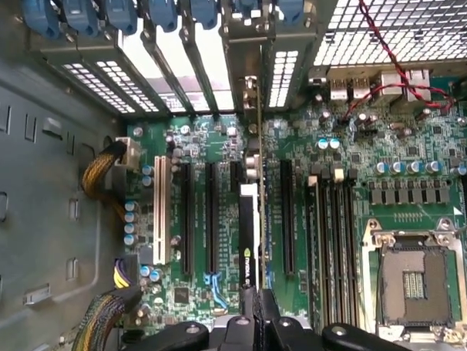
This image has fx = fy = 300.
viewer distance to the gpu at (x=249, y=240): 17.5cm
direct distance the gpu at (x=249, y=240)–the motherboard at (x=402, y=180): 14.8cm
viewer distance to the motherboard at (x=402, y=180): 24.3cm
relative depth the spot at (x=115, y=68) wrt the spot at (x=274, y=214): -6.7cm
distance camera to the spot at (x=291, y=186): 24.6cm
